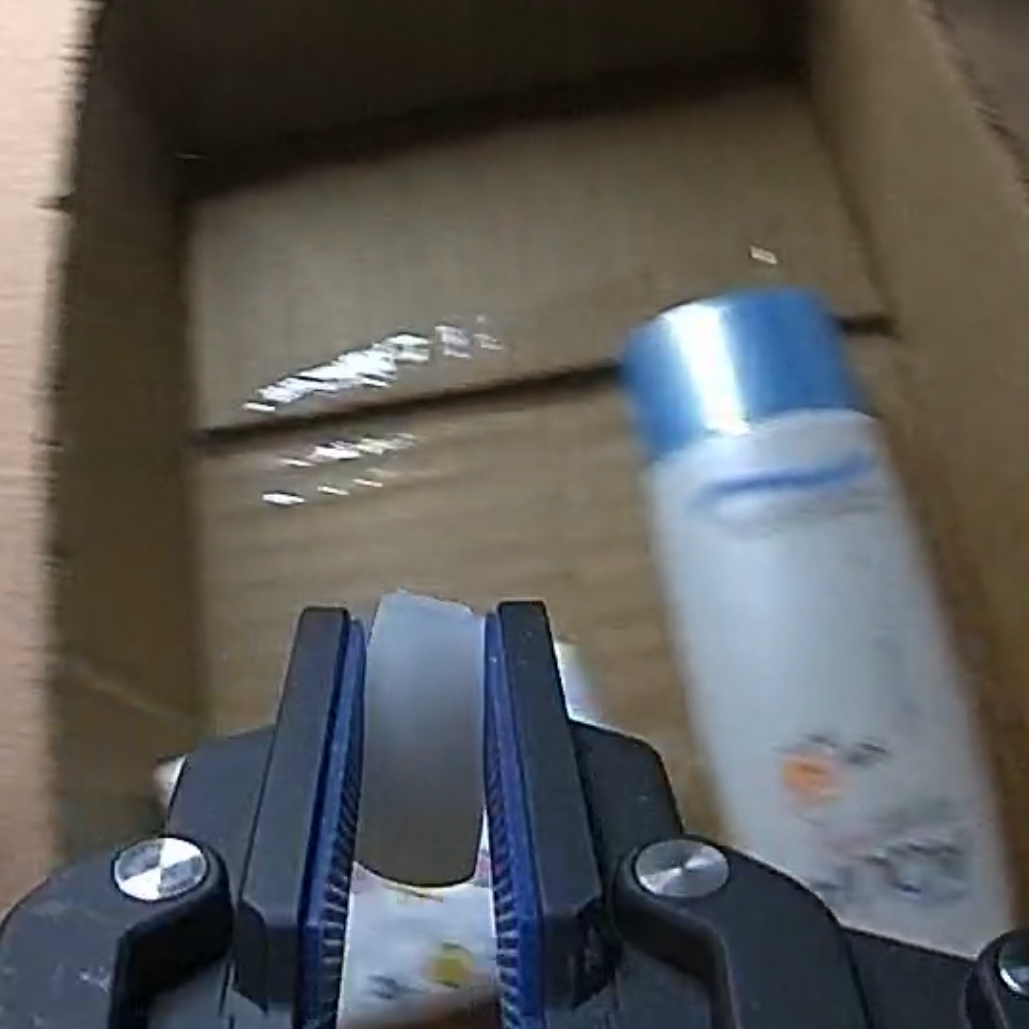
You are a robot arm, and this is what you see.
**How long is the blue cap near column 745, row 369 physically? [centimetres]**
4.3

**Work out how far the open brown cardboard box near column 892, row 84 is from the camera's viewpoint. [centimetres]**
22.4

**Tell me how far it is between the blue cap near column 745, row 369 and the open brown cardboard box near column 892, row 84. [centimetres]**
6.9

